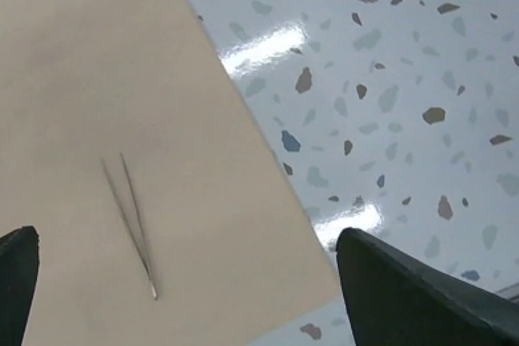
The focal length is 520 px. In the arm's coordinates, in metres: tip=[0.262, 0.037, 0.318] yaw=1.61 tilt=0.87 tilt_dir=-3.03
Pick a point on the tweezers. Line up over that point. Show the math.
Tweezers: at (138, 237)
Spot straight below the gripper: (220, 197)
Gap right in the picture ~ -0.071 m
Gap up in the picture ~ -0.035 m
Picture right, in the arm's axes = (cos(yaw), sin(yaw)) = (cos(1.61), sin(1.61)) = (-0.039, 0.999)
Picture up, in the arm's axes = (-sin(yaw), cos(yaw)) = (-0.999, -0.039)
Move = gap right * picture right + gap up * picture up = -0.071 * (-0.039, 0.999) + (-0.035) * (-0.999, -0.039) = (0.038, -0.070) m
Goal = tip + move = (0.262, 0.037) + (0.038, -0.070) = (0.300, -0.033) m
Length of the move = sqrt(0.038**2 + (-0.070)**2) = 0.080 m
Lined up before the move (within 0.02 m)? 0.080 >= 0.02, so no
